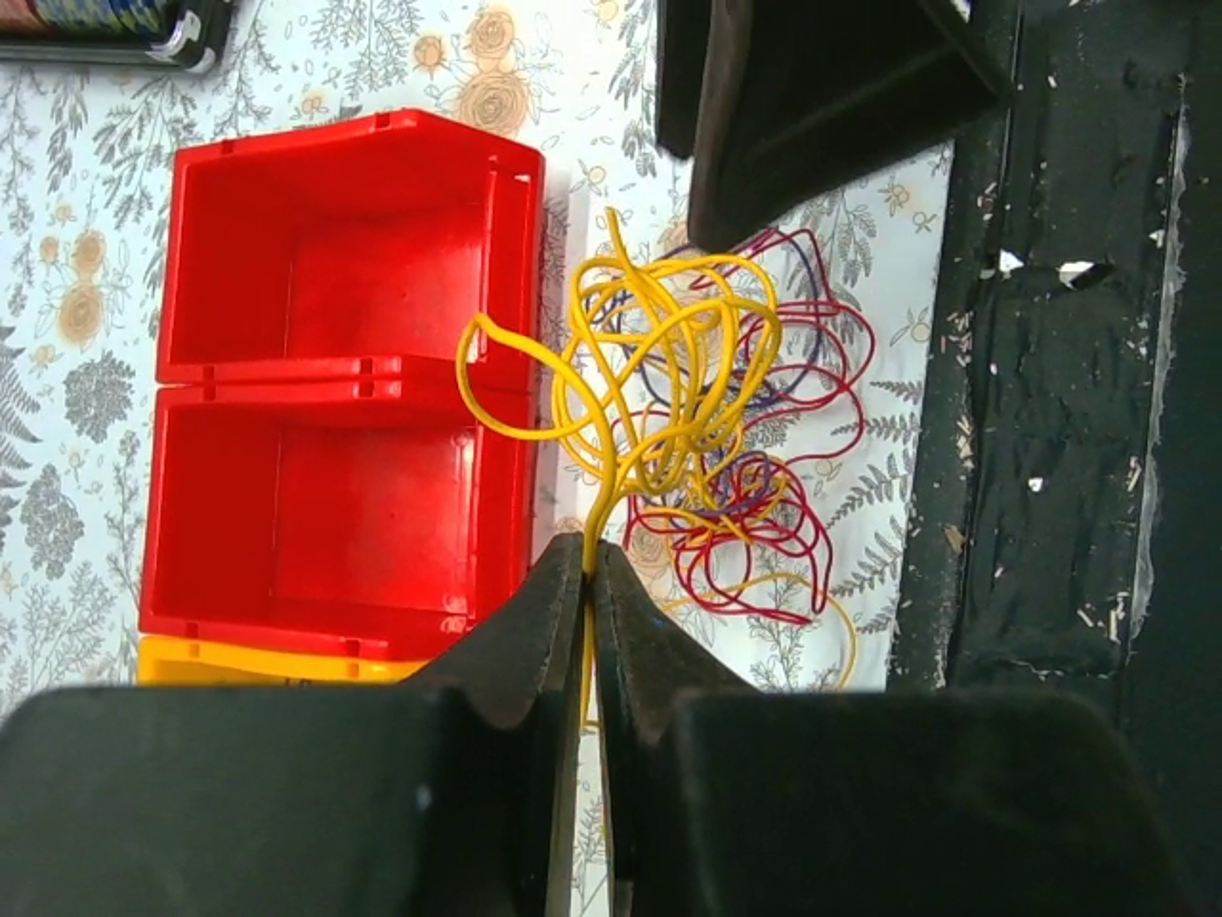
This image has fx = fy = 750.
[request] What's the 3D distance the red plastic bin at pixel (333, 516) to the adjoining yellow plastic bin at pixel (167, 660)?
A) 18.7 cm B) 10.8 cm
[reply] B
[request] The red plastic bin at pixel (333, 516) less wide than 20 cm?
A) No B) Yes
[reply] B
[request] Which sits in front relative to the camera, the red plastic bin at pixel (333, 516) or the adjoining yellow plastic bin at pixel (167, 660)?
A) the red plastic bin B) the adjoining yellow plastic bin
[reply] B
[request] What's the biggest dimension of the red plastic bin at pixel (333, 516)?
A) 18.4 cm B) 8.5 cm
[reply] A
